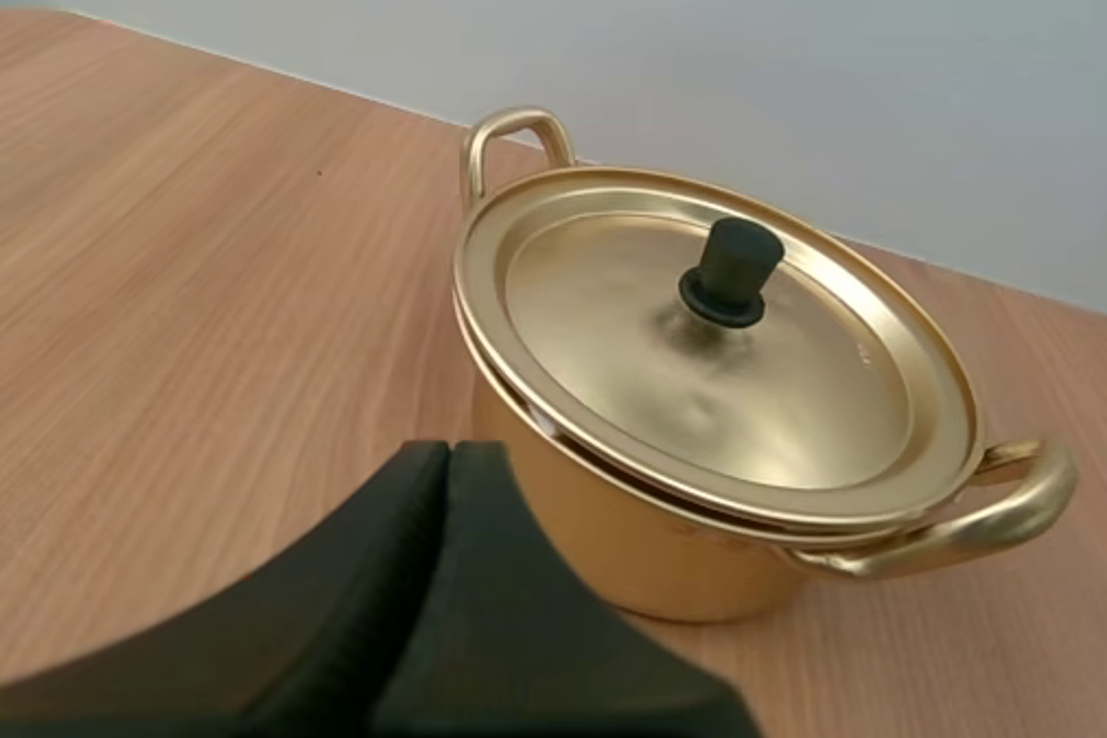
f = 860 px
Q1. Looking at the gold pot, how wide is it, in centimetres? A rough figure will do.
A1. 15 centimetres

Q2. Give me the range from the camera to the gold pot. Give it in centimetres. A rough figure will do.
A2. 23 centimetres

